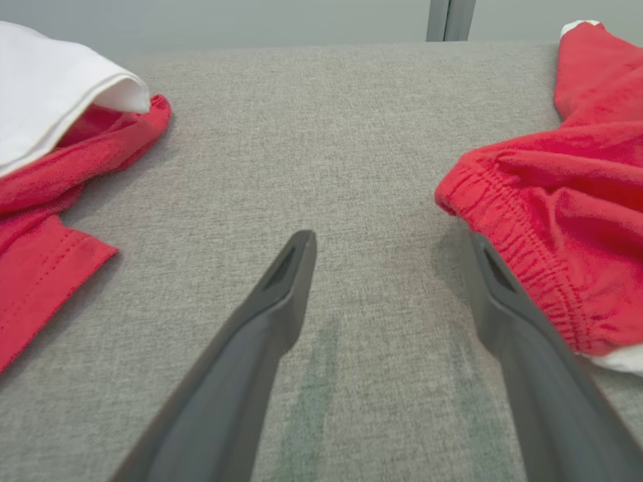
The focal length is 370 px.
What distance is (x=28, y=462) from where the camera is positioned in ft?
0.41

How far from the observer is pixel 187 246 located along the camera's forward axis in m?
0.17

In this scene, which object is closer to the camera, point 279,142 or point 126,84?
point 126,84

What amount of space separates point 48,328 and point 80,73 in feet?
0.35

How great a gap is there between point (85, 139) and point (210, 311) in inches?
4.22

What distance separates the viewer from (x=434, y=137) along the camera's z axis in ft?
0.66

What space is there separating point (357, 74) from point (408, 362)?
21.1 centimetres

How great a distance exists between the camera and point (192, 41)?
1.839 feet

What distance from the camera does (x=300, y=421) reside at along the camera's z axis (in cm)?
12.1

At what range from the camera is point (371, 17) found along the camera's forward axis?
54.2 centimetres

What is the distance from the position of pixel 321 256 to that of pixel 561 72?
0.23 metres

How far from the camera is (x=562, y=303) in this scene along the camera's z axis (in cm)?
10.2

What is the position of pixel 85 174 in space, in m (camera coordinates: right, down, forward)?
(-0.105, -0.030, 0.177)

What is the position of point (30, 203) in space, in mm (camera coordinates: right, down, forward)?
(-121, -16, 167)

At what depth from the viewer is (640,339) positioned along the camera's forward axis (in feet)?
0.33

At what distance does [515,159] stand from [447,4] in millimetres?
559

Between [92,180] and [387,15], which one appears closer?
[92,180]

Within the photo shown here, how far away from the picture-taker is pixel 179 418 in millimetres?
63

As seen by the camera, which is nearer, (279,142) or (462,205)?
(462,205)

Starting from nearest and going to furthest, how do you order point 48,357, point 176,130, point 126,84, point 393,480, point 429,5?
1. point 393,480
2. point 48,357
3. point 126,84
4. point 176,130
5. point 429,5

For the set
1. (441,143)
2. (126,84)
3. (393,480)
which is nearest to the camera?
(393,480)

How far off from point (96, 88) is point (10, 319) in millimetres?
98

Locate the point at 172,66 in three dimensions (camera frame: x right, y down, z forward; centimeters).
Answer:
(-11.3, -13.4, 28.9)
